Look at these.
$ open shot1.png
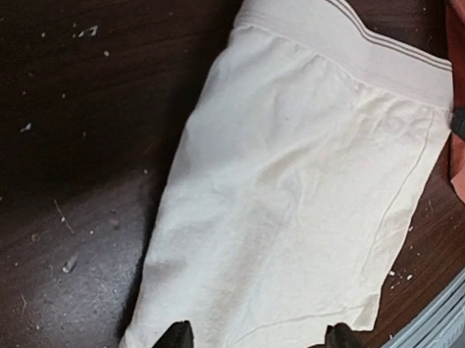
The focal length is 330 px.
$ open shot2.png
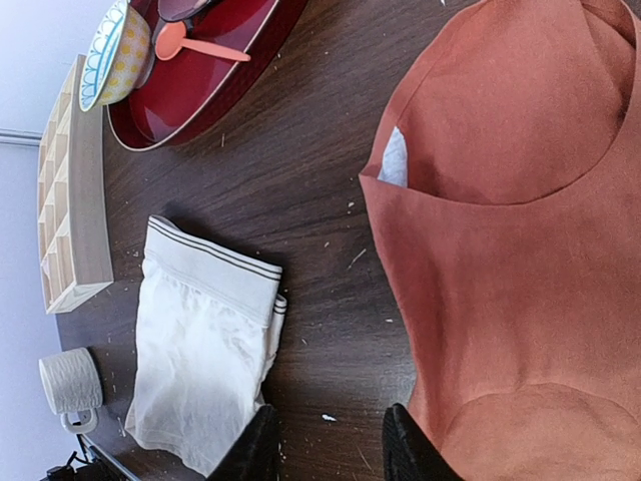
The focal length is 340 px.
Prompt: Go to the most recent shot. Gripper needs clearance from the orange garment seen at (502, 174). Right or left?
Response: Left.

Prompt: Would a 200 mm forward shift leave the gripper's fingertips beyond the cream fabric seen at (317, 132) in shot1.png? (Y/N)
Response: Y.

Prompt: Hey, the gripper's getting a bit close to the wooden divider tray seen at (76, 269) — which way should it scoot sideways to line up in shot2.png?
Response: Left.

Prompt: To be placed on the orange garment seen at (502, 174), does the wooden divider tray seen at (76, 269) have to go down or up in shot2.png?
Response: Up.

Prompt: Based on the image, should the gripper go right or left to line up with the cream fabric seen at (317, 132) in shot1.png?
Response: Right.

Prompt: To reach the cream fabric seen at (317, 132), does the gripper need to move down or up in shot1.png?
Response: Up.

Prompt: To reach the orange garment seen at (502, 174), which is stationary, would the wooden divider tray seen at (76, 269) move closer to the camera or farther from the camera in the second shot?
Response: Closer.

